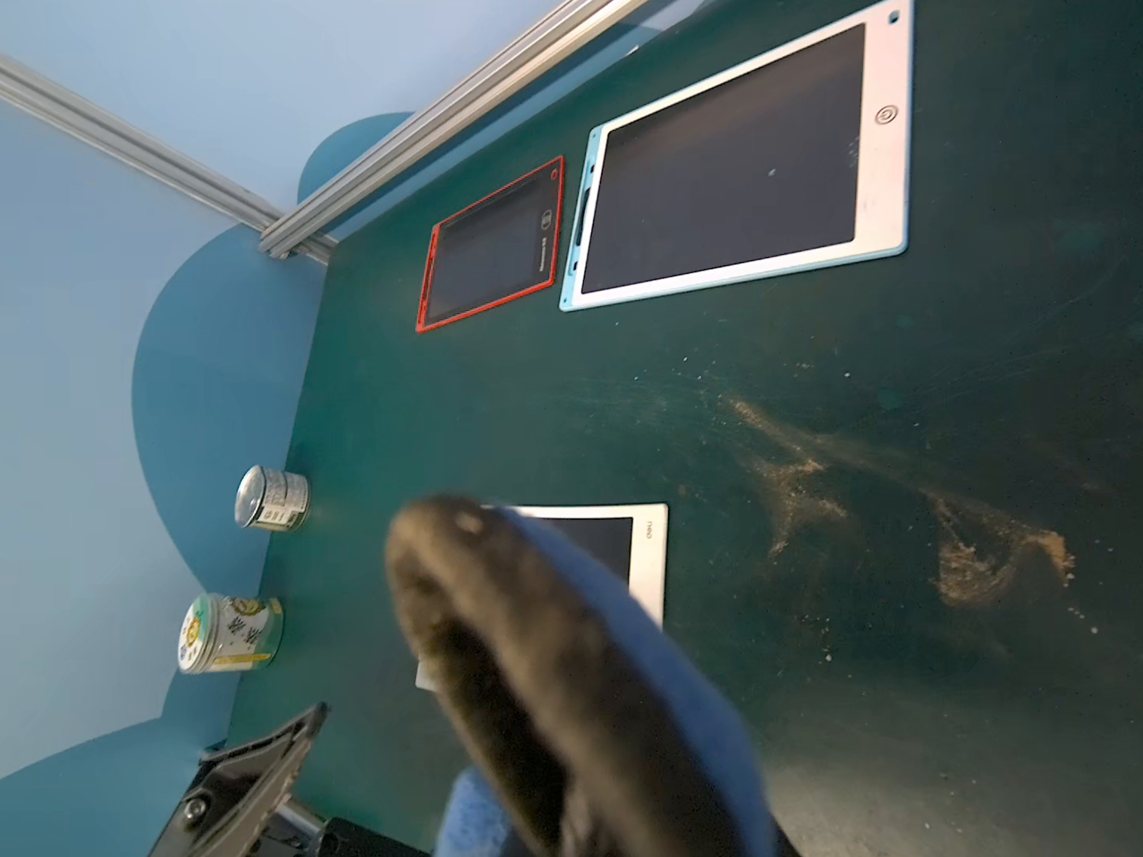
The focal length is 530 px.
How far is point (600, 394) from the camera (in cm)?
45.0
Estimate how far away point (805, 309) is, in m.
0.359
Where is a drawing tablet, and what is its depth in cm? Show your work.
Pixel: (745, 180)
Edges: (582, 178), (909, 121)
Size in pixels = sqrt((909 - 582)**2 + (178 - 121)**2) = 332 px
Physical size ~ 28.0 cm
Depth = focal length * physical size / size in pixels = 530 * 28.0 / 332 = 44.7 cm
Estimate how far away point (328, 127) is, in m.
0.685
